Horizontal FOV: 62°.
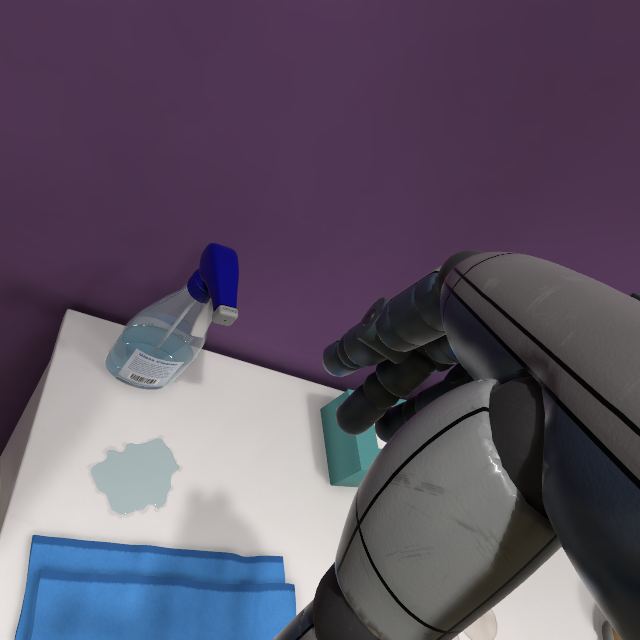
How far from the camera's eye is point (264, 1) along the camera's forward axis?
392mm

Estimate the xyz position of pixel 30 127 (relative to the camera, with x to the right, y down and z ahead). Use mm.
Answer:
(-255, -169, 469)

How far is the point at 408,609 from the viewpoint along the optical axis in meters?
0.08

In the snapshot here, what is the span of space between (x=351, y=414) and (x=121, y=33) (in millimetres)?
369

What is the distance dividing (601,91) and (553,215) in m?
0.14

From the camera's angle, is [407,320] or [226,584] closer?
[407,320]

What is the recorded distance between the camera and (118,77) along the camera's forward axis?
17.12 inches

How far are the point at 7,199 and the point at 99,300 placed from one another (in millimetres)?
170

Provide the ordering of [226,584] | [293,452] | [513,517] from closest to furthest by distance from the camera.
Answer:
1. [513,517]
2. [226,584]
3. [293,452]

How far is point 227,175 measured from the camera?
20.44 inches

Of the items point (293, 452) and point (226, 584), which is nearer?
point (226, 584)

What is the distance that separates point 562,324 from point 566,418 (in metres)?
0.02

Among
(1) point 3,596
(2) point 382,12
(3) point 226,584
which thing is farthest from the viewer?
(3) point 226,584

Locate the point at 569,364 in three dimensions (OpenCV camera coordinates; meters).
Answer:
(0.035, 0.006, 0.075)

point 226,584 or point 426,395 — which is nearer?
point 426,395

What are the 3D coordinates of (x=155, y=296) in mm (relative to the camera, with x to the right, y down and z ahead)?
(-206, -29, 666)

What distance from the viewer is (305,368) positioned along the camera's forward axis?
82.3 cm

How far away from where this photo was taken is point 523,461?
0.08 metres

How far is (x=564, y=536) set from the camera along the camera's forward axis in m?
0.07

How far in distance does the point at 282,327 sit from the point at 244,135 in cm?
30.5

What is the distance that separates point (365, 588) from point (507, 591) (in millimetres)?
22

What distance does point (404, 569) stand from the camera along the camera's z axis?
0.271 ft

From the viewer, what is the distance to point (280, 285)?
2.159ft
